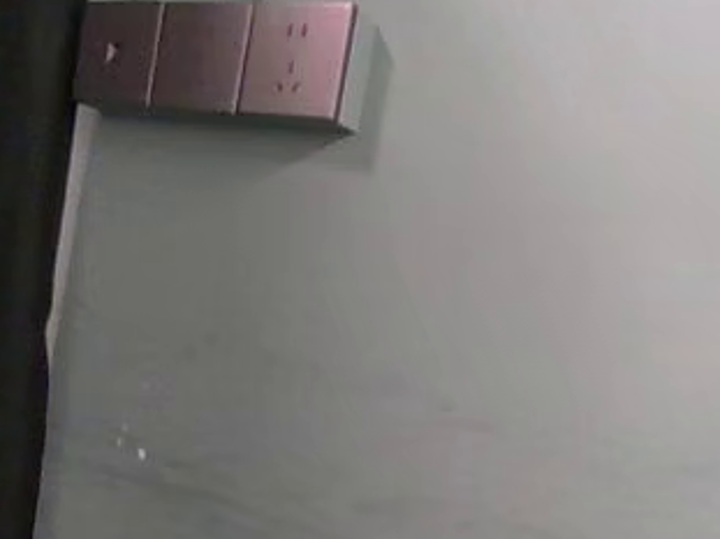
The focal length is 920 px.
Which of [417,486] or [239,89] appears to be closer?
[417,486]

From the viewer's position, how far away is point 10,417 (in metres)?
0.78

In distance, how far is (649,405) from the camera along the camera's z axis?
1.958 feet

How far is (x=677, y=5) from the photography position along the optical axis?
620mm

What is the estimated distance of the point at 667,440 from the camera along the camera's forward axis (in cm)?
58.9

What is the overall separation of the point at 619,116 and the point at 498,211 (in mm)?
100

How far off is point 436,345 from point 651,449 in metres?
0.17

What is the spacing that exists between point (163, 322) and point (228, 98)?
19.6 centimetres

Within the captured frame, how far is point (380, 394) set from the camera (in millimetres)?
679

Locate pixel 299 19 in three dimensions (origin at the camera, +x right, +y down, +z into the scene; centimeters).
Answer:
(-4.5, -18.1, 69.1)

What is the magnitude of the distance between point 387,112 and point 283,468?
0.935 feet

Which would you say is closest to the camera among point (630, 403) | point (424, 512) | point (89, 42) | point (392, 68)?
point (630, 403)

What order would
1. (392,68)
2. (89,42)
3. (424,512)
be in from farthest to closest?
(89,42), (392,68), (424,512)

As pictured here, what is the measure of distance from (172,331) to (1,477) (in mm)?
204

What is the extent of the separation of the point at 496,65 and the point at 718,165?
0.17 metres

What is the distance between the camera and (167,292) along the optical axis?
0.77 m

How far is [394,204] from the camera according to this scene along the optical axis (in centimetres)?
69.0

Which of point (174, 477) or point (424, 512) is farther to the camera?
point (174, 477)

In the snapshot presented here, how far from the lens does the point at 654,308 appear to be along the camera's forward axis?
0.60 meters

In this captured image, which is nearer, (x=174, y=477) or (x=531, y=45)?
(x=531, y=45)

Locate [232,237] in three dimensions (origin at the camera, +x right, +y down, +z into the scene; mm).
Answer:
(-104, -25, 750)

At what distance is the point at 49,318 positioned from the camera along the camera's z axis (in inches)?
31.90

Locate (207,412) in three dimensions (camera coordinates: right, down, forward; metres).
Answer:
(-0.126, 0.119, 0.743)
